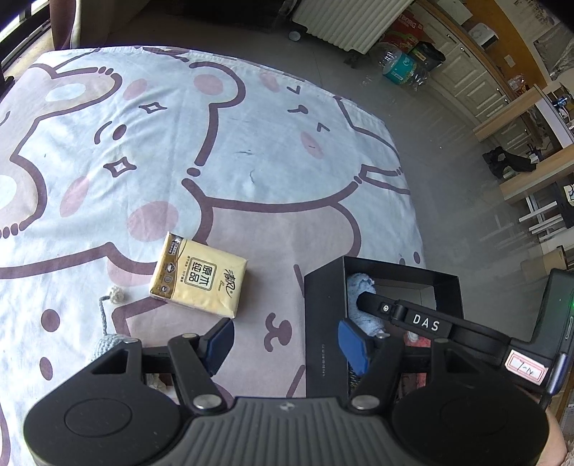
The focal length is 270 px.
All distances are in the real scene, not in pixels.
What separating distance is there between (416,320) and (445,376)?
114 millimetres

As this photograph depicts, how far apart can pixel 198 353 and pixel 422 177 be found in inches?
37.61

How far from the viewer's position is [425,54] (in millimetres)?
984

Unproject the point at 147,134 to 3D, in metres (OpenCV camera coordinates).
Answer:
(-0.159, -0.146, 0.253)

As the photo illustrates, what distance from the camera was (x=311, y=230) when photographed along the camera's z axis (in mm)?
303

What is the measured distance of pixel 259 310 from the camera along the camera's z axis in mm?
249

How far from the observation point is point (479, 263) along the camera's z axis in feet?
2.805

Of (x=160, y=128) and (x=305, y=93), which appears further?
(x=305, y=93)

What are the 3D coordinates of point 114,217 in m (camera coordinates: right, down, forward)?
(-0.162, -0.042, 0.214)

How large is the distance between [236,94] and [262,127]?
0.072 metres

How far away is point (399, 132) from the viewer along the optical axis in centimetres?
86.6

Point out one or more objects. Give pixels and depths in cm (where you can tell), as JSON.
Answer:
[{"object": "grey knitted toy", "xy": [108, 344]}, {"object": "yellow tissue pack", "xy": [201, 278], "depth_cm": 21.0}]

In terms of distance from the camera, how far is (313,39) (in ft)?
2.847

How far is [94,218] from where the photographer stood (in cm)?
20.5

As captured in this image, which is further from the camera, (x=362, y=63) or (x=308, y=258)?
(x=362, y=63)

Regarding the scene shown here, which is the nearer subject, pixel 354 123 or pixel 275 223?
pixel 275 223

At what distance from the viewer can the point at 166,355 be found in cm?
8.8

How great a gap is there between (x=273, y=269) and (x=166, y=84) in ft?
0.972
